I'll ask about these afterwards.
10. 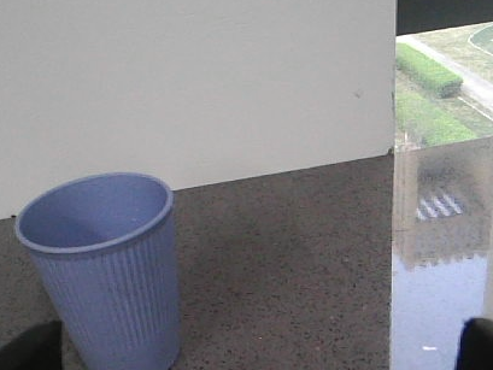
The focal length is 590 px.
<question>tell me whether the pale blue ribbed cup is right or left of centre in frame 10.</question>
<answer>Left.</answer>
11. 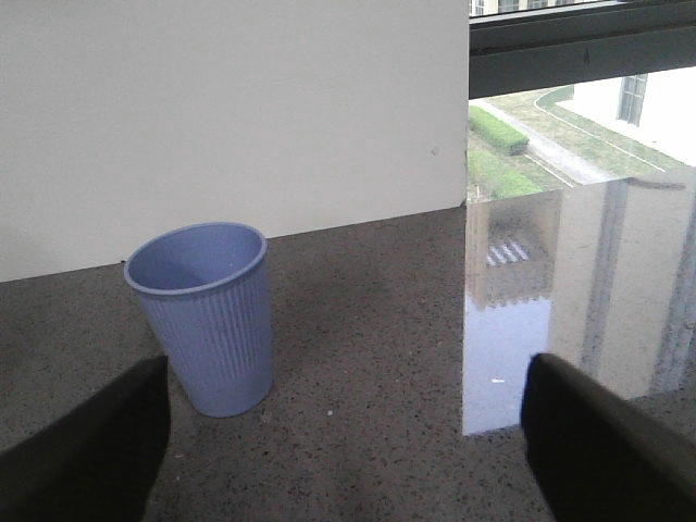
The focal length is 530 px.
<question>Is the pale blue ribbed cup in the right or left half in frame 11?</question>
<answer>Left.</answer>
